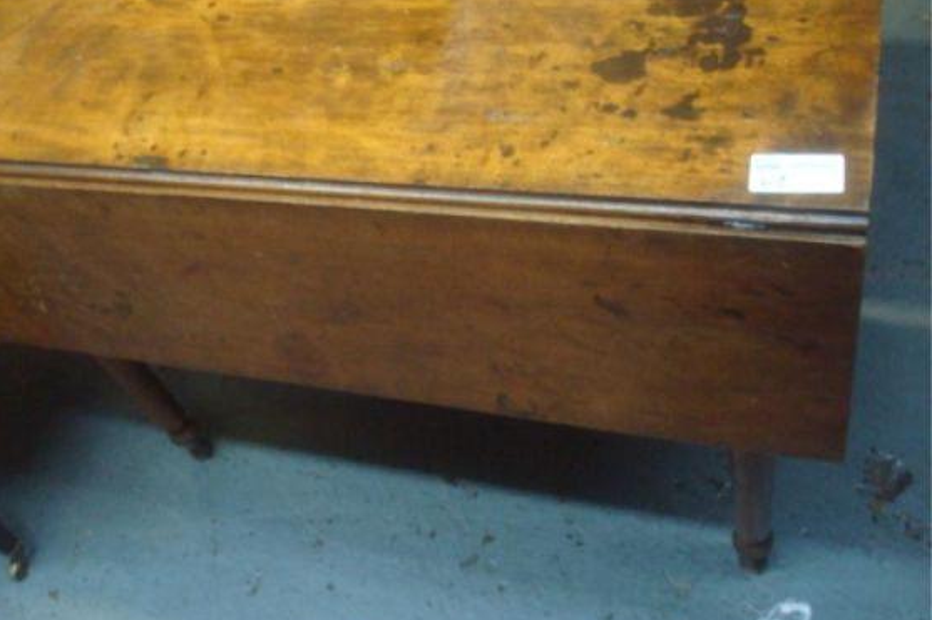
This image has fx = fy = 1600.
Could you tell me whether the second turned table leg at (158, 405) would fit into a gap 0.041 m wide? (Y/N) N.
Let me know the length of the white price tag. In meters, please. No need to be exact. About 0.1 m.
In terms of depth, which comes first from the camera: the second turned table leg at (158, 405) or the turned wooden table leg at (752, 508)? The turned wooden table leg.
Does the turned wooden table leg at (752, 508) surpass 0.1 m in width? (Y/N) N.
